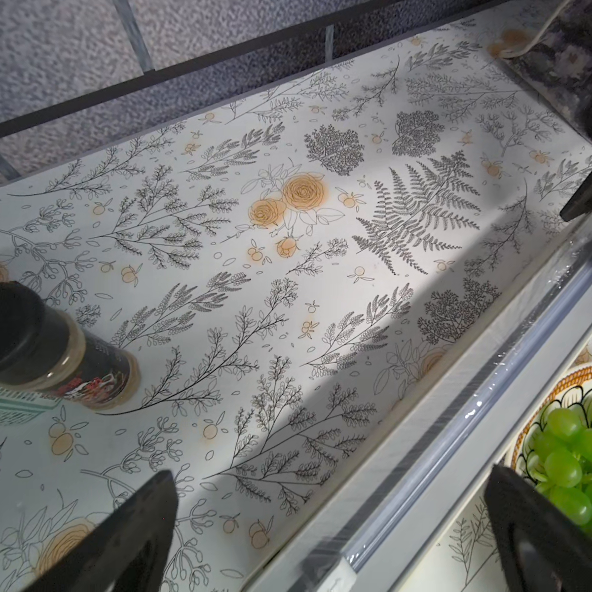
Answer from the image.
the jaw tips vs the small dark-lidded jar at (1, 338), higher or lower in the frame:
Lower.
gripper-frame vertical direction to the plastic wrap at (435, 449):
Down.
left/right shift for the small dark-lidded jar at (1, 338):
Left: 13.8 cm.
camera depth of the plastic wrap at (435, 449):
17.2 cm.
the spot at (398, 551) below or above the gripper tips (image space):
Below.
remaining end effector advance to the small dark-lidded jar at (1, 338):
5.4 cm.
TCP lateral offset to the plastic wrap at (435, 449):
Right: 5.4 cm.
